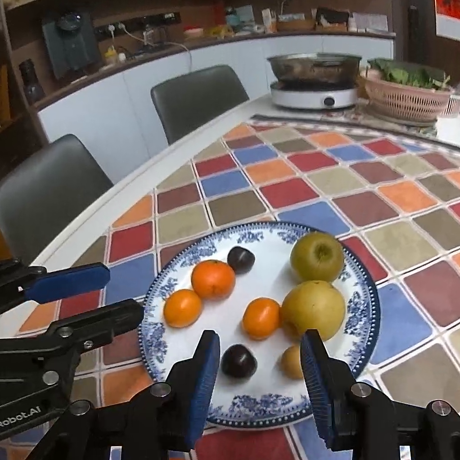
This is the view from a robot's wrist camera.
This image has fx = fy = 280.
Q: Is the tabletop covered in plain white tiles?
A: No, the tiles are multicoloured.
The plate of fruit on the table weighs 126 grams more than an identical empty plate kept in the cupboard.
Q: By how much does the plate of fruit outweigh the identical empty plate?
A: 126 grams
Q: I'm curious how wide the object at pixel <213, 278> is.
A: 0.040 m.
Q: Which of the green apple at pixel <317, 256> or the small brown fruit at pixel <292, 362> is the shorter distance from the camera?
A: The small brown fruit.
Q: For this image, determine the depth of the object at pixel <213, 278>.
A: 0.238 m.
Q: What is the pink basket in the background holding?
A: The pink basket is holding leafy greens.
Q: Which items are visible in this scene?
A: The scene shows a patterned plate of assorted fruit, a tiled table, chairs, a pan on a white cooker, a basket of greens and black robotic grippers.
Q: Work out how far the chequered tablecloth at pixel <458, 295> is from the camera's viewpoint.
A: 0.223 m.
